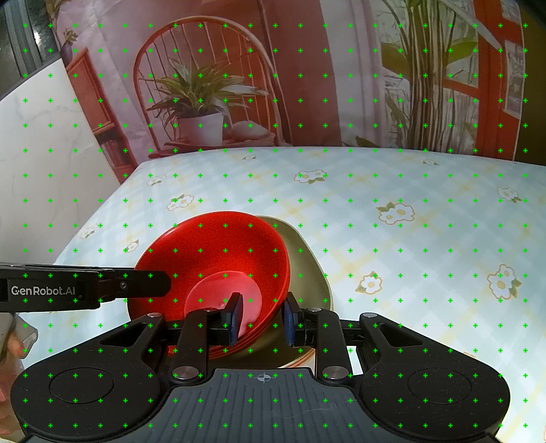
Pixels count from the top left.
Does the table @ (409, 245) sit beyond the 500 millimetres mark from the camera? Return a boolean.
False

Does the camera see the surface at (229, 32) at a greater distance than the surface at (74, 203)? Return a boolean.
False

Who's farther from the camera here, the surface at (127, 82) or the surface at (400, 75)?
The surface at (127, 82)

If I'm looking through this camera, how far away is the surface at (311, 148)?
443 millimetres

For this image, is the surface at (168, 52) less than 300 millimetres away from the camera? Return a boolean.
False

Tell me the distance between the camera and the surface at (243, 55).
423 millimetres

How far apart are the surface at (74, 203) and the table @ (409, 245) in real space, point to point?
1201 millimetres

